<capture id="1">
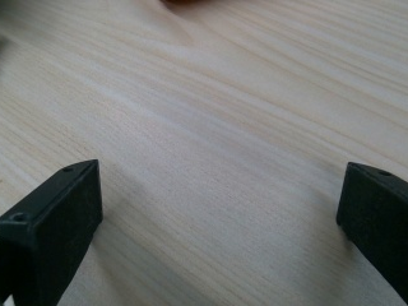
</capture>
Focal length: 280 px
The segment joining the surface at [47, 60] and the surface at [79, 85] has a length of 2.5 cm.
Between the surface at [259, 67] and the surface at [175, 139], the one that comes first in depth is the surface at [175, 139].
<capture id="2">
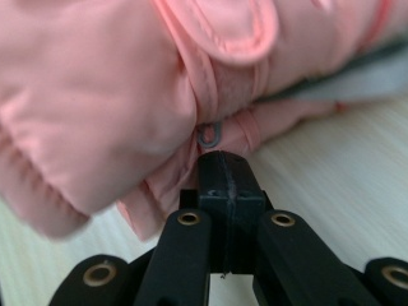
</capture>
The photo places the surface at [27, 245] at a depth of 13.7 cm.
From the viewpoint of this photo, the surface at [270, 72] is 10.6 cm away.
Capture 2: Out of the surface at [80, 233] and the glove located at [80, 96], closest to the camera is the glove located at [80, 96].
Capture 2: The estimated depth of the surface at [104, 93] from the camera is 6.7 cm.
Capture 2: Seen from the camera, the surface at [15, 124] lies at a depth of 6.5 cm.
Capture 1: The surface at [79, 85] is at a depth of 12.8 cm.
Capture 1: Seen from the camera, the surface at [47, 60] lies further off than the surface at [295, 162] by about 2.2 cm.
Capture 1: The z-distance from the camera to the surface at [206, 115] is 12.2 cm.
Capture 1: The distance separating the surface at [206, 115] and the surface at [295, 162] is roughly 4.2 cm.
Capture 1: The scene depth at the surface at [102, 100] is 12.4 cm.
